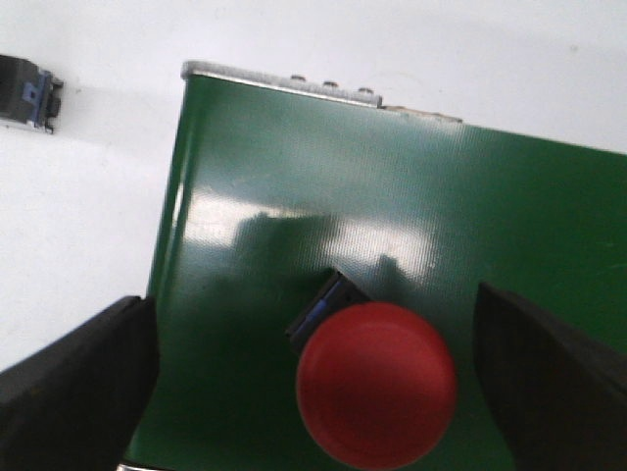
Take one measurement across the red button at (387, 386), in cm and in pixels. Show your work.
Actual span: about 3.7 cm
Edges: (297, 381), (455, 391)
Span in the image = sqrt((455 - 297)^2 + (391 - 381)^2) = 158 px
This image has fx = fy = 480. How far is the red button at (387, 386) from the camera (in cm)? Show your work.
Depth = focal length * actual span / span in the image = 480 * 3.7 / 158 = 11.2 cm
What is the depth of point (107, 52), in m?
0.258
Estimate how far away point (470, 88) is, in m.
0.260
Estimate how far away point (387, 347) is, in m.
0.112
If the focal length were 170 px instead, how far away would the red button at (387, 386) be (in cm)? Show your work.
Depth = focal length * actual span / span in the image = 170 * 3.7 / 158 = 4.0 cm
